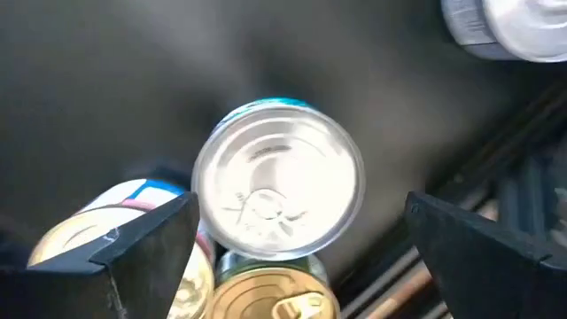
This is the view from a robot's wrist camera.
The silver lid at column 526, row 21: move left or right to align with the gripper?
Answer: Left
On which side of the tin at column 505, row 30 do the gripper's jaws appear in the photo, left or right?
Answer: Left
Is it true that advancing the gripper 4 cm would make its fingertips undershoot the tin at column 505, row 30? Answer yes or no.
Answer: Yes
Does forward motion of 3.7 cm put the gripper's fingertips on the near side of the point level with the silver lid at column 526, row 21? Answer yes or no.
Answer: Yes
